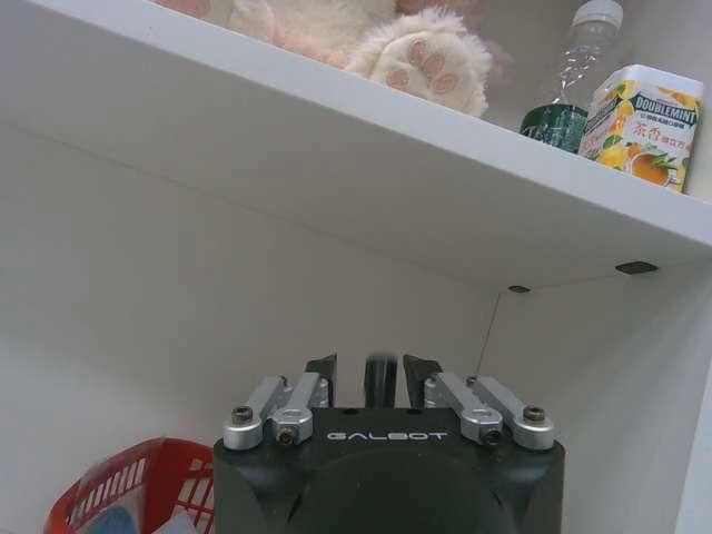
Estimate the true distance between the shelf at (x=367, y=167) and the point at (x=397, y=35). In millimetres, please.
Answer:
63 mm
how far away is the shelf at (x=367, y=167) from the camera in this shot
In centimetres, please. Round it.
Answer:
22 cm
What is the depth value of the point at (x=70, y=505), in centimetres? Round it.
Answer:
23 cm
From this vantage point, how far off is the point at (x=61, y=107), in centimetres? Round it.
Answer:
29 cm
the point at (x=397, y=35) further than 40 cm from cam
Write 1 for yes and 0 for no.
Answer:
0
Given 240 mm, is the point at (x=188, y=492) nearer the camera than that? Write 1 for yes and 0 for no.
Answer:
0
